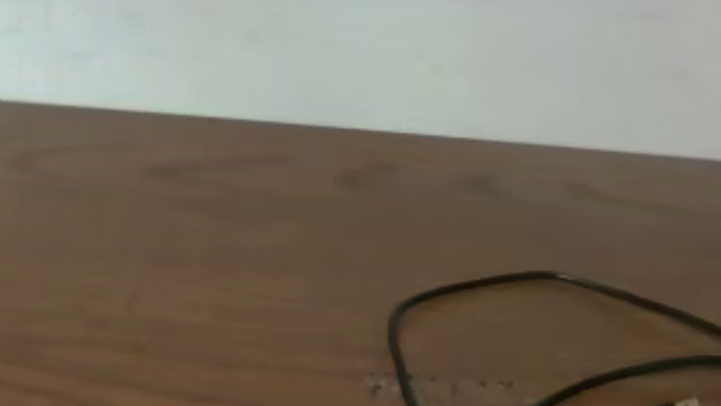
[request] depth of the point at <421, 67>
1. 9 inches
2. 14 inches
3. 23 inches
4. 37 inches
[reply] 3
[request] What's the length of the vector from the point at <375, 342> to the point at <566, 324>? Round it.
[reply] 4 inches
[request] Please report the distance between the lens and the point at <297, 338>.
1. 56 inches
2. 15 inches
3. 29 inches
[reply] 2
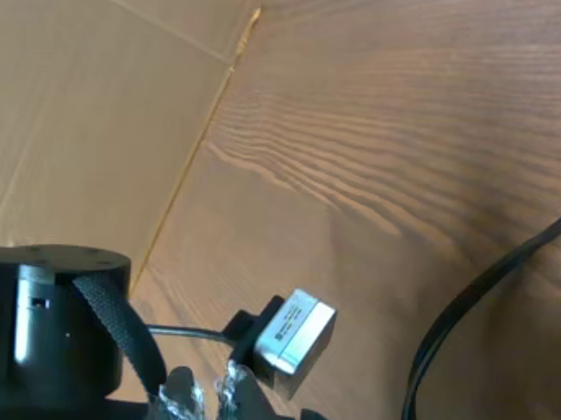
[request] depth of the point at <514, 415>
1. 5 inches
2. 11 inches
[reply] 2
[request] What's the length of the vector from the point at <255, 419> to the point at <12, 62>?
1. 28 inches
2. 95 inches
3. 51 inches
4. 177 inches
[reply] 1
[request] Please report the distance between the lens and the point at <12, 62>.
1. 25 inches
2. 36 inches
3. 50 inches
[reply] 1
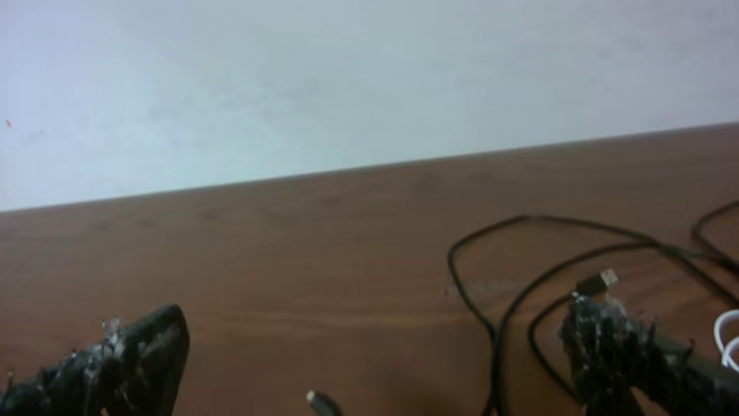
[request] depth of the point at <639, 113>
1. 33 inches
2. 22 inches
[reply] 2
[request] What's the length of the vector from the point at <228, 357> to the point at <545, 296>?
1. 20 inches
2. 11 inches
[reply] 2
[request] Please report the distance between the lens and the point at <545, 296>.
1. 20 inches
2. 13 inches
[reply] 2
